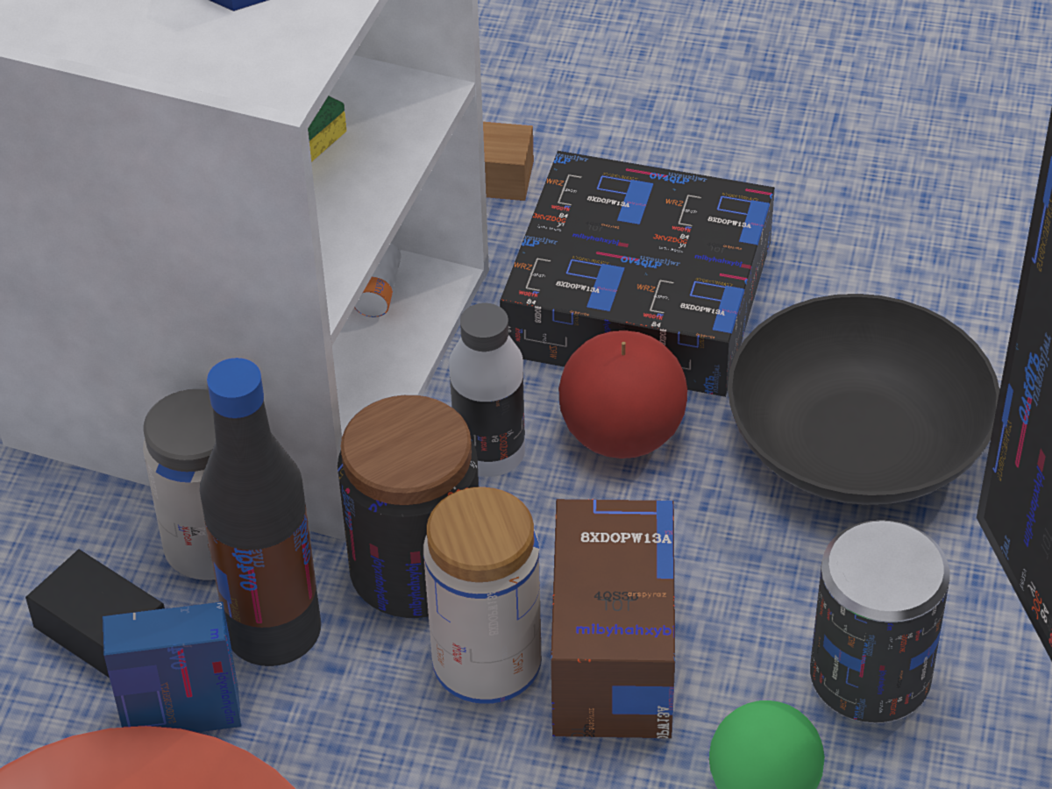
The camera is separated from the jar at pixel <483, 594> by 1.42 m.
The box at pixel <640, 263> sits 1.68 m from the camera.
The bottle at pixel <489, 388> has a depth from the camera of 1.57 m.
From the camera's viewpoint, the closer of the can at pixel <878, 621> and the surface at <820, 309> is the can at pixel <878, 621>.
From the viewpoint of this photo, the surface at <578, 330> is 1.66 m away.
